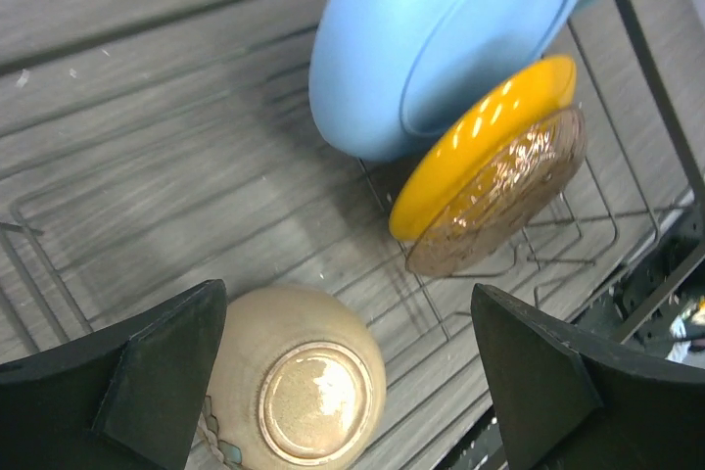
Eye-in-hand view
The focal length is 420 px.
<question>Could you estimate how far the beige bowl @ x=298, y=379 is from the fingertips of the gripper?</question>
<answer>7.8cm.</answer>
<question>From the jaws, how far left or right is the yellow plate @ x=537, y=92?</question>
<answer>Right by 9.8cm.</answer>
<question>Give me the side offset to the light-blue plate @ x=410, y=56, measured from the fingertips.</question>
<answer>Right by 2.9cm.</answer>
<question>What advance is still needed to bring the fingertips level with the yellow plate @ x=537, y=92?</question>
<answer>11.5cm.</answer>
